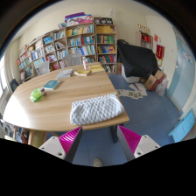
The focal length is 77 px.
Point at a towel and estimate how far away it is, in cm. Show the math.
Pixel: (96, 108)
Edges: (70, 115), (121, 104)
Size in the image = sqrt((121 - 70)**2 + (115 - 104)**2) = 52 px
Real size ~ 32.9 cm
Distance = focal length * real size / size in the image = 77 * 32.9 / 52 = 48.7 cm
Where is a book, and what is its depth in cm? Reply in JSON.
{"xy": [53, 85], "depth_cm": 81.0}
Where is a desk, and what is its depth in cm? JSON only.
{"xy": [52, 105], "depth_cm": 59.4}
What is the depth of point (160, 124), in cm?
101.2
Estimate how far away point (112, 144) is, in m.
0.948
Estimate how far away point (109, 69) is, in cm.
239.6
